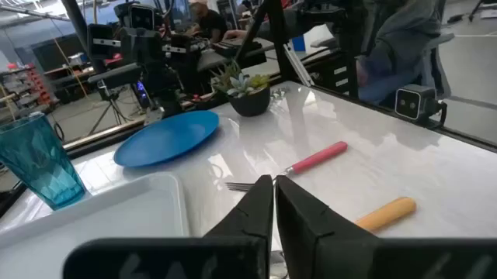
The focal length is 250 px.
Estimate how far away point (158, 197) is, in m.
0.35
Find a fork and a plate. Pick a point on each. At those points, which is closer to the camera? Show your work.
Fork: at (299, 164), depth ≈ 32.9 cm
Plate: at (168, 139), depth ≈ 53.2 cm
Comparison: 32.9 < 53.2
Closer: fork
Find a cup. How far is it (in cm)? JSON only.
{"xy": [39, 158], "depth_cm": 41.3}
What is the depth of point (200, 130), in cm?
52.5
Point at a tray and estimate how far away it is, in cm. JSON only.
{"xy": [94, 221], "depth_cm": 34.1}
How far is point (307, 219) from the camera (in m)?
0.07
